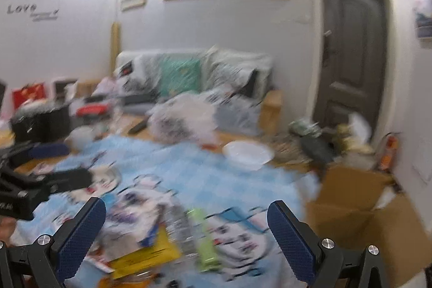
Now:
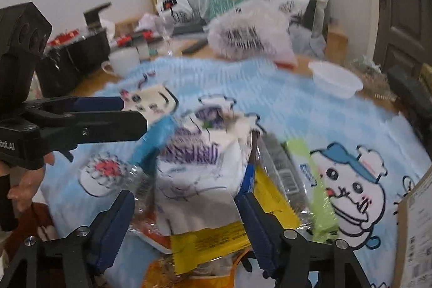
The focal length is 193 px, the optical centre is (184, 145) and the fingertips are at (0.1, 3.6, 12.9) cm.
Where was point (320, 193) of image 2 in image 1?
[207, 241]
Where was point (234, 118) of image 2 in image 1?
[146, 199]
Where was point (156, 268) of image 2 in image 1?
[104, 280]
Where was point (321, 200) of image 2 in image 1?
[207, 246]
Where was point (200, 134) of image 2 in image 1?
[126, 208]
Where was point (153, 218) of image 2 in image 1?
[101, 253]
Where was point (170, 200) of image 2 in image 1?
[109, 241]
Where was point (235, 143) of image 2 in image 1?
[143, 213]
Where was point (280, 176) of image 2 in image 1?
[178, 232]
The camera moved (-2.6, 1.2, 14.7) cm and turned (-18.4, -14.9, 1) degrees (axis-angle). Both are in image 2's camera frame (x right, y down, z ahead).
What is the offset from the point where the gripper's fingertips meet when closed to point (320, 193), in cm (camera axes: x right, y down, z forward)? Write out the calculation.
Match in image 1: (207, 241)
Lens distortion: too large to triangulate
Estimated depth ≈ 16.2 cm
Right of the camera ≈ 14.4 cm
Down from the camera ≈ 5.0 cm
From the fingertips = (right, down, depth) − fingertips = (14.4, 5.0, 16.2) − (0.1, 3.6, 12.9) = (14.3, 1.4, 3.3) cm
Between the fingers? no
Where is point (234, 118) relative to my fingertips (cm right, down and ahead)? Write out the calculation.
Match in image 1: (146, 199)
Lens distortion: too large to triangulate
Estimated depth ≈ 15.9 cm
Right of the camera ≈ 4.3 cm
Down from the camera ≈ -2.3 cm
From the fingertips = (right, down, depth) − fingertips = (4.3, -2.3, 15.9) − (0.1, 3.6, 12.9) = (4.2, -5.9, 3.0) cm
Between the fingers? no
